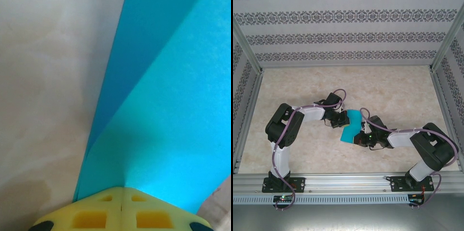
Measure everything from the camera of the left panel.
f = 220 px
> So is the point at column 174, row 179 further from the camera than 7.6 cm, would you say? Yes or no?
yes
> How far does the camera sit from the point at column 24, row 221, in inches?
2.6 in
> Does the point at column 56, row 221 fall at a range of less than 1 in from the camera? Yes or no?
no
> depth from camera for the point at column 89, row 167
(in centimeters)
7.6 cm
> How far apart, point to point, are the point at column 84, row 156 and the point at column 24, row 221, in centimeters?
2.7 cm
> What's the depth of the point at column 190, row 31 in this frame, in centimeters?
6.8 cm
